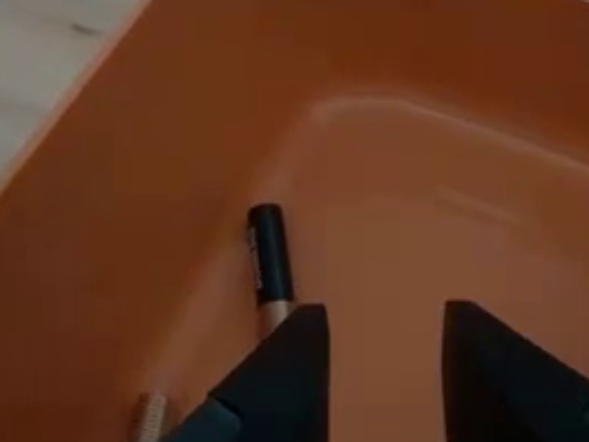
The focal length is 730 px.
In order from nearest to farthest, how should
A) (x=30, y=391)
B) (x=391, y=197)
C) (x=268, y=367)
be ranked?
(x=268, y=367)
(x=30, y=391)
(x=391, y=197)

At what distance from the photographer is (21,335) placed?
15.0 cm

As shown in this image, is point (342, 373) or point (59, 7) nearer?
point (342, 373)

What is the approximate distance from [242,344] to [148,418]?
1.22 inches

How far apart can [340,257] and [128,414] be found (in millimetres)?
70

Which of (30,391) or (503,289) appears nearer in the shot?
(30,391)

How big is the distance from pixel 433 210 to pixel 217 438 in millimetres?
152

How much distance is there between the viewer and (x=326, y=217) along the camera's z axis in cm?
21.0

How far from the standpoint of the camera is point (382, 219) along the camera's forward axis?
208 millimetres

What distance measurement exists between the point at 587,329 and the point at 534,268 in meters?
0.02

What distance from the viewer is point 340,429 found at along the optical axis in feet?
0.60

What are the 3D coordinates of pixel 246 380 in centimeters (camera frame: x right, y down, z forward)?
(-0.5, 1.7, 7.8)

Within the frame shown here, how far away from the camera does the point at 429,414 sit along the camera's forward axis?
0.18m

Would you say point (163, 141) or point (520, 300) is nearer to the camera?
point (163, 141)

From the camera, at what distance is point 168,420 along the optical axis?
18.2cm

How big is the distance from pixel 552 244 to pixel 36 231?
0.440ft

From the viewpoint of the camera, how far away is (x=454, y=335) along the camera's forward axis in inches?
3.61

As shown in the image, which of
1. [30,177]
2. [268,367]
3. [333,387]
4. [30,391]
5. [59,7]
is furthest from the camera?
[59,7]

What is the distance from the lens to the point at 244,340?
0.20m

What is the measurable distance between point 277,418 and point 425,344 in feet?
0.42

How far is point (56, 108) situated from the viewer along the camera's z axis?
13.9 centimetres

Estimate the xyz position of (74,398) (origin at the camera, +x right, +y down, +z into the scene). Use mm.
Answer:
(-52, 42, 174)

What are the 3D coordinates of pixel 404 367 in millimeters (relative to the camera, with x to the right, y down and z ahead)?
(29, 38, 189)
